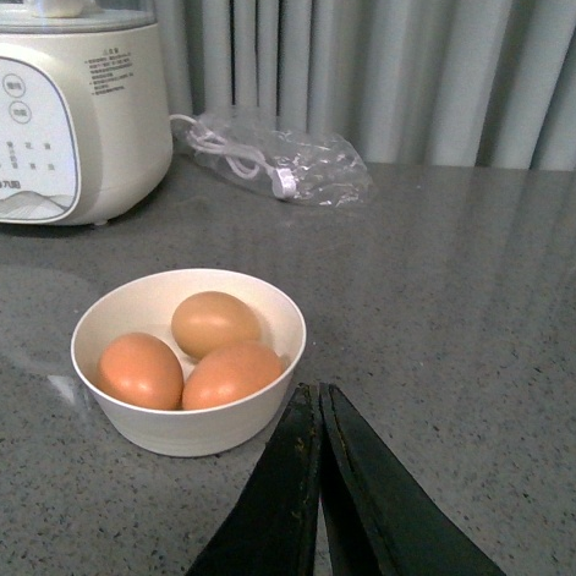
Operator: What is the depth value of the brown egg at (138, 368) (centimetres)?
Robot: 23.4
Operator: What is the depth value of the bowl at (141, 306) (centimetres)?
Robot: 28.9
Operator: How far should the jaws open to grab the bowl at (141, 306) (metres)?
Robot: 0.116
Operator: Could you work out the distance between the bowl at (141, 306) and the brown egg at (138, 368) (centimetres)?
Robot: 6.3
